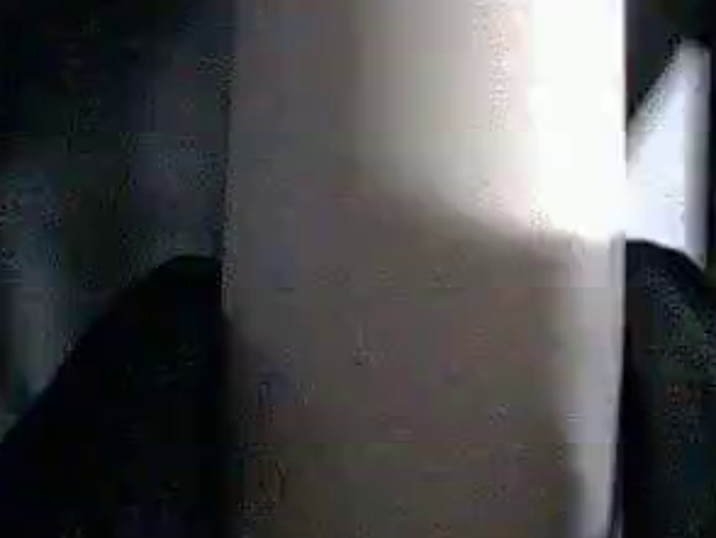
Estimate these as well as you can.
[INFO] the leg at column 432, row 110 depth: 0.08 meters.
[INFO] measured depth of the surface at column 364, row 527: 0.08 meters.
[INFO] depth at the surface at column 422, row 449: 0.08 meters.
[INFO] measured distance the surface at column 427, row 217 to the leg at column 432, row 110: 0.01 meters.
